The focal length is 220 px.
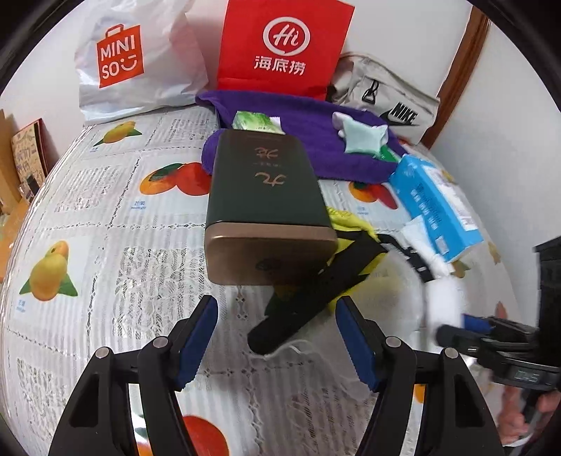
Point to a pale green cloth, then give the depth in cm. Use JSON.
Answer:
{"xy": [363, 139], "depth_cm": 25.5}

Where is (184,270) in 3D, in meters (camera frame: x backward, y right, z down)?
(-0.156, -0.071, 0.020)

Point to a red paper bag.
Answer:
(284, 48)

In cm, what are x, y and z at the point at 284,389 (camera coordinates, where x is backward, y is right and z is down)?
(-12.3, 0.5, 10.0)

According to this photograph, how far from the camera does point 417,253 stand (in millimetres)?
224

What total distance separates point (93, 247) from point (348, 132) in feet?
1.131

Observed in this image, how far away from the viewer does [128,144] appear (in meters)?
0.225

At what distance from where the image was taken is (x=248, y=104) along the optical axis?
12.38 inches

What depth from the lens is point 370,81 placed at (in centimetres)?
34.8

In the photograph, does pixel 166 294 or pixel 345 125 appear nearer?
pixel 166 294

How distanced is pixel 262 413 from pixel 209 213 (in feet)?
0.439

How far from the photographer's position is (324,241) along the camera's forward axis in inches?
4.89

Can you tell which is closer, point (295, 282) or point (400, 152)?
point (295, 282)

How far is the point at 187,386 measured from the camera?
11.0cm

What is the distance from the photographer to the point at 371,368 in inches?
2.53

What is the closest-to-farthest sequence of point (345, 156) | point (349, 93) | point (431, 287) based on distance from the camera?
point (431, 287) < point (345, 156) < point (349, 93)

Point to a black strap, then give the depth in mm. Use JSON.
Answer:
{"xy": [315, 294], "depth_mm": 148}

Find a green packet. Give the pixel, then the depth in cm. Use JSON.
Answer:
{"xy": [255, 122], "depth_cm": 22.9}

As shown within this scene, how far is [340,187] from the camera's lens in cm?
25.4

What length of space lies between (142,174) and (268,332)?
0.210 metres

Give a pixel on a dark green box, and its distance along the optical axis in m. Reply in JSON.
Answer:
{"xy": [263, 189], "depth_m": 0.132}

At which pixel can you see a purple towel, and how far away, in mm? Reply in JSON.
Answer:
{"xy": [315, 140], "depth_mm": 307}

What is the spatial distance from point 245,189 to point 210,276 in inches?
2.49
